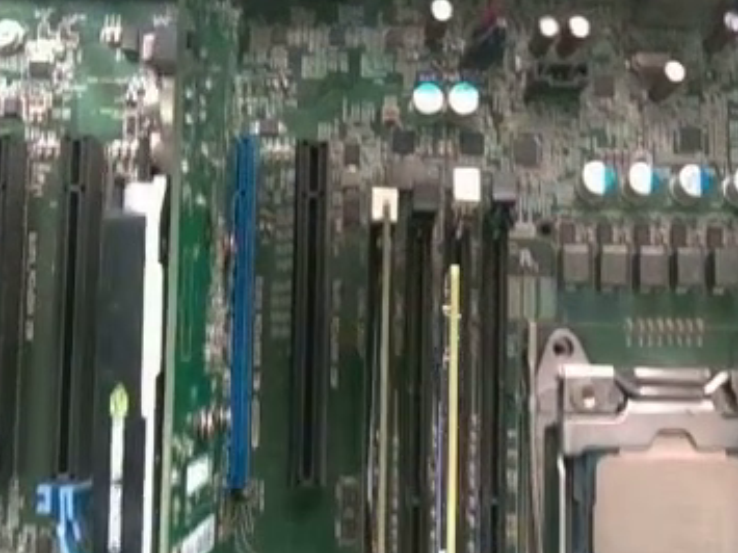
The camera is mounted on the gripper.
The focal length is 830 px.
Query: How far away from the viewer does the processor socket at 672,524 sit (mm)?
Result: 208 mm
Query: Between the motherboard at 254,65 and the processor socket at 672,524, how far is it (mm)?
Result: 166 mm
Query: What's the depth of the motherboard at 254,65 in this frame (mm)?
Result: 230 mm
